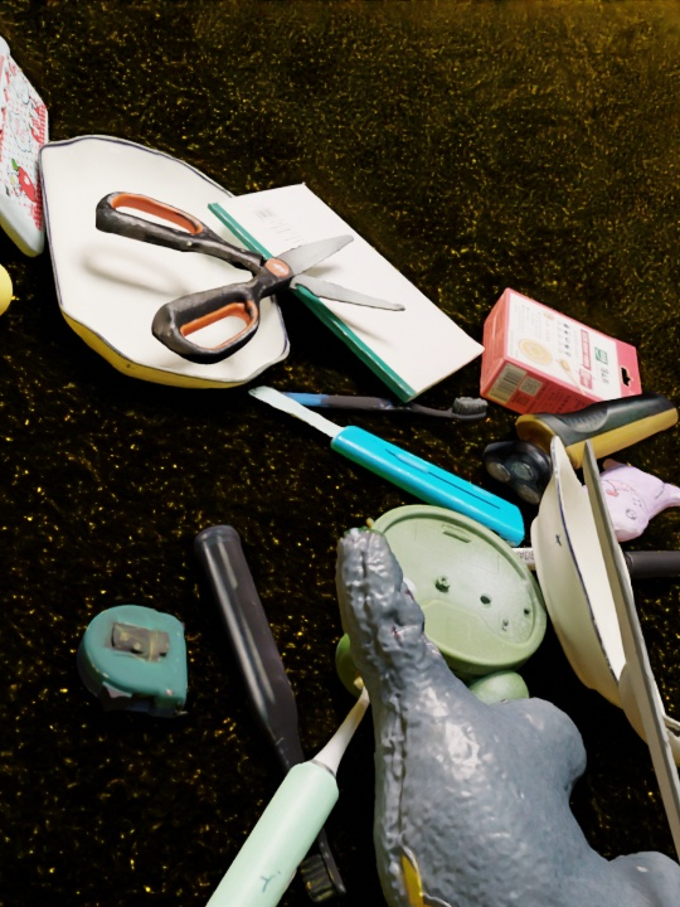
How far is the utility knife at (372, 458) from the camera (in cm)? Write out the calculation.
Edge pixels: (249, 392), (525, 531)
True size across the view ≈ 20.9 cm
Size in pixels = √((525 - 249)² + (531 - 392)²) = 309 px
Focal length ≈ 1160 px
Depth = focal length × true size / size in pixels = 1160 × 20.9 / 309 = 78.5 cm
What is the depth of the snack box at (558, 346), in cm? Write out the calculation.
Edge pixels: (485, 319), (640, 392)
True size across the view ≈ 14.1 cm
Size in pixels = √((640 - 485)² + (392 - 319)²) = 171 px
Depth = focal length × true size / size in pixels = 1160 × 14.1 / 171 = 95.6 cm
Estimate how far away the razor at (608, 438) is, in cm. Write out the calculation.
Edge pixels: (498, 481), (653, 393)
True size across the view ≈ 13.3 cm
Size in pixels = √((653 - 498)² + (481 - 393)²) = 178 px
Depth = focal length × true size / size in pixels = 1160 × 13.3 / 178 = 86.7 cm
